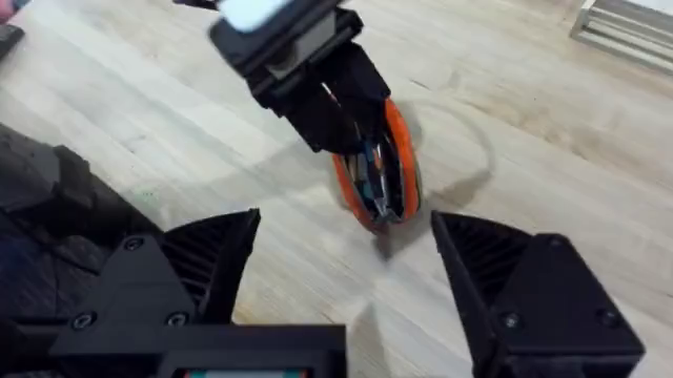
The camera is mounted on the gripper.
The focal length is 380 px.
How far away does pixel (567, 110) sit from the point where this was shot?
20 inches.
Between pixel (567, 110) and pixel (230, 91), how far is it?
19 inches.
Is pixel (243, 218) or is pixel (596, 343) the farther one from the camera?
Pixel (243, 218).
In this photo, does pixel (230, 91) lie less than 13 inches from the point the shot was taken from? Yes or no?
No.
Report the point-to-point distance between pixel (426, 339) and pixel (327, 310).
5 inches.
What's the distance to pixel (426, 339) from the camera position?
17 inches.
